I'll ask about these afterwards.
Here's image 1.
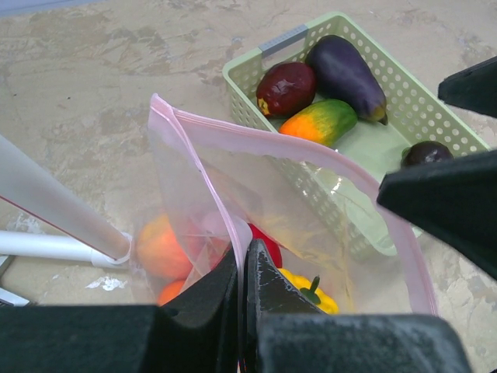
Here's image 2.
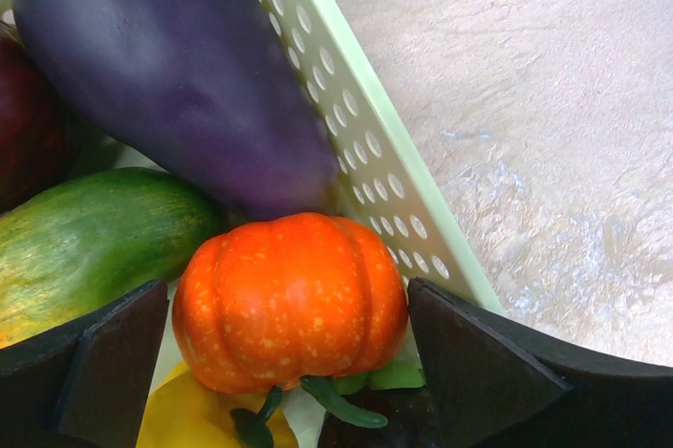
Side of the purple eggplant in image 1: right.
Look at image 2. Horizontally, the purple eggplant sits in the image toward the left.
